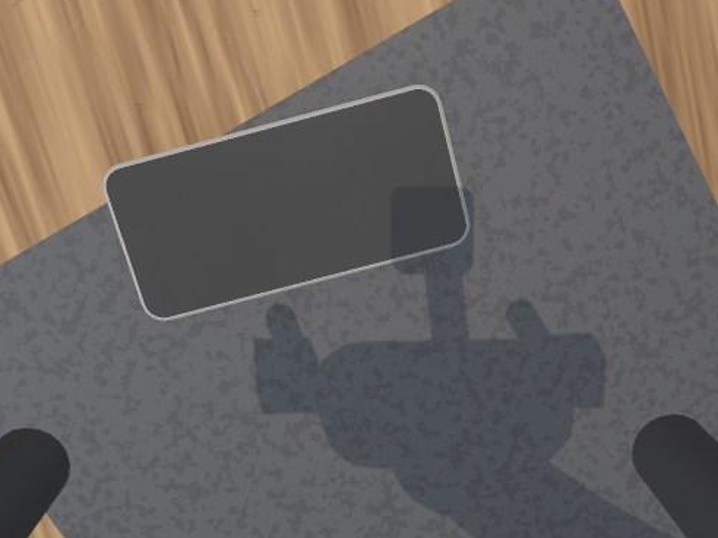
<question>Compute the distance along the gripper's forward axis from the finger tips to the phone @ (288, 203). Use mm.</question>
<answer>199 mm.</answer>
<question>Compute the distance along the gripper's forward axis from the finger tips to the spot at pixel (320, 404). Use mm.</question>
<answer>206 mm.</answer>
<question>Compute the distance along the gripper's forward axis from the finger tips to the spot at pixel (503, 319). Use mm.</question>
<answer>205 mm.</answer>
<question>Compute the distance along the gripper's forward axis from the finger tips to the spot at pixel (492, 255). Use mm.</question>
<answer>206 mm.</answer>
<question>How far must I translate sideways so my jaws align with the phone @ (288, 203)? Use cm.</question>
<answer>Left: 2.8 cm.</answer>
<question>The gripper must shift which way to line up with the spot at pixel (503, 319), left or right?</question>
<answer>Right.</answer>
